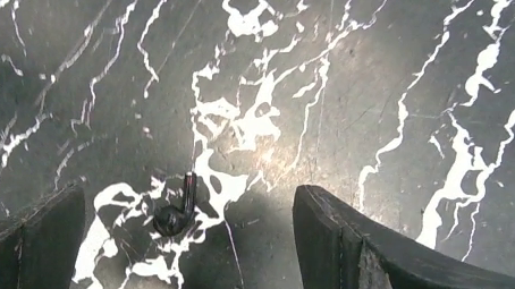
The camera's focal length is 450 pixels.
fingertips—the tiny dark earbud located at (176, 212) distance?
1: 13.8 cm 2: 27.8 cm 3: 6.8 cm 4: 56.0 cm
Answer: 3
